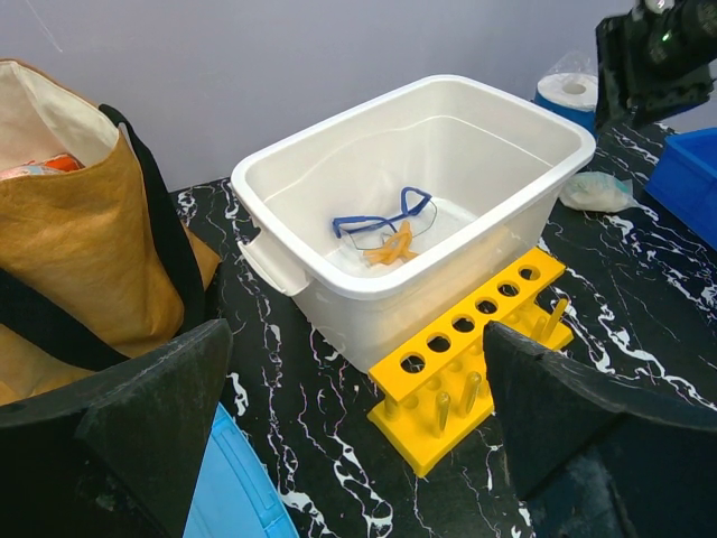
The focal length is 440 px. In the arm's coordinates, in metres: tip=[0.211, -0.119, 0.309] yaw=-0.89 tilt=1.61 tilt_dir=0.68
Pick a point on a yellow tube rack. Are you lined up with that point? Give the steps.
Yellow tube rack: pixel (439, 367)
Going straight down, the gripper lands at: (377, 534)
Error right in the image ≈ 0.058 m
Error up in the image ≈ 0.109 m
Image right, in the arm's axes = (cos(yaw), sin(yaw)) = (cos(-0.89), sin(-0.89)) = (0.629, -0.777)
Image up, in the arm's axes = (-sin(yaw), cos(yaw)) = (0.777, 0.629)
Move = error right · image right + error up · image up = 0.058 · (0.629, -0.777) + 0.109 · (0.777, 0.629) = (0.121, 0.023) m
New position = tip + move = (0.211, -0.119) + (0.121, 0.023) = (0.332, -0.096) m
Distance to move = √(0.121² + 0.023²) = 0.123 m
Lined up (within 0.02 m)? 0.123 ≥ 0.02, so no
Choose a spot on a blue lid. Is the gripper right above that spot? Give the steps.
Blue lid: pixel (235, 503)
Going straight down, the gripper lands at: (377, 534)
Error right in the image ≈ -0.125 m
Error up in the image ≈ 0.022 m
Image right, in the arm's axes = (cos(yaw), sin(yaw)) = (cos(-0.89), sin(-0.89)) = (0.629, -0.777)
Image up, in the arm's axes = (-sin(yaw), cos(yaw)) = (0.777, 0.629)
Move = error right · image right + error up · image up = -0.125 · (0.629, -0.777) + 0.022 · (0.777, 0.629) = (-0.062, 0.111) m
New position = tip + move = (0.211, -0.119) + (-0.062, 0.111) = (0.149, -0.008) m
Distance to move = √((-0.062)² + 0.111²) = 0.127 m
Lined up (within 0.02 m)? 0.127 ≥ 0.02, so no
